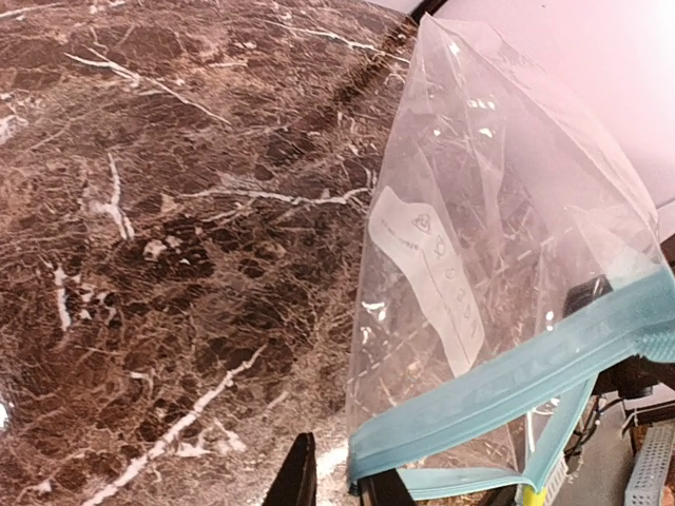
**Question:** Give the depth of the surface at (93, 426) relative to the camera. Answer in inches. Round it. Digits only.
**Answer:** 6

**Question:** Depth estimate for the surface at (56, 14), please. Answer in inches. Round it. Digits only.
**Answer:** 9

**Question:** What's the z-distance of the surface at (130, 24) from the camera in inches? Round it. Digits only.
**Answer:** 11

**Question:** The surface at (39, 358) to the surface at (313, 297), how far in inches? Round it. Digits only.
**Answer:** 8

**Question:** What distance is the surface at (236, 106) from the camera at in inches? Round it. Digits only.
**Answer:** 12

**Question:** How far does the surface at (203, 342) lie from the point of view of this shot in inches? Round it. Digits only.
**Answer:** 8

